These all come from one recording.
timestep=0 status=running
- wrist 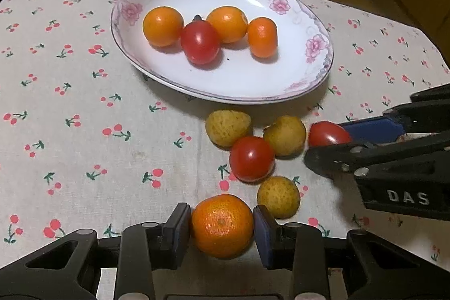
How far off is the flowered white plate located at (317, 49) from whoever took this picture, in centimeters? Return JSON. {"estimate_cm": 24.2}
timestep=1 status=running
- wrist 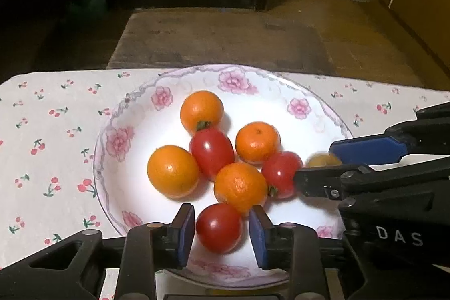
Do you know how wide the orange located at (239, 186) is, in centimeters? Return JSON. {"estimate_cm": 3.4}
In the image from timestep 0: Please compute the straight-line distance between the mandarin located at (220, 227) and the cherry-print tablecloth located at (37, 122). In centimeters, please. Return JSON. {"estimate_cm": 14.7}
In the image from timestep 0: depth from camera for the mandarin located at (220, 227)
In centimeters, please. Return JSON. {"estimate_cm": 13.8}
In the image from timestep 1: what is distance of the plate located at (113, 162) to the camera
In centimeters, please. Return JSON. {"estimate_cm": 19.1}
